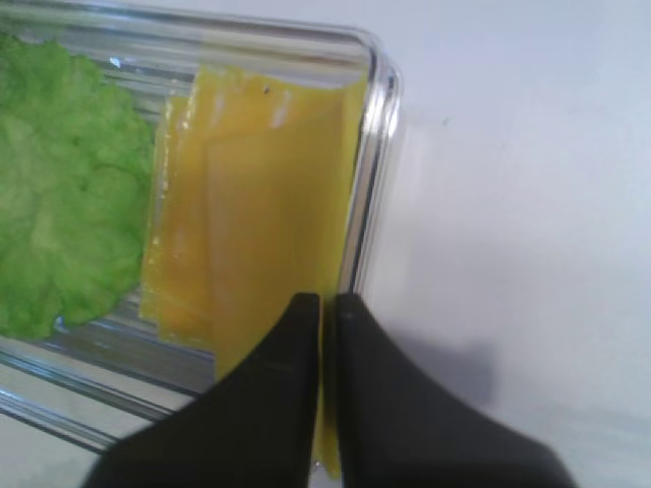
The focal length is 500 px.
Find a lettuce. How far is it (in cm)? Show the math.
Location: (75, 141)
Edge pixels: (76, 56), (76, 323)
Span in the image = 323 - 56 = 267 px
Physical span: about 10.5 cm
Depth = focal length * physical span / span in the image = 500 * 10.5 / 267 = 19.7 cm
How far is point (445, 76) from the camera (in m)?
0.183
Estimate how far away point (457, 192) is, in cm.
18.4
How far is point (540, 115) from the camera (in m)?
0.175
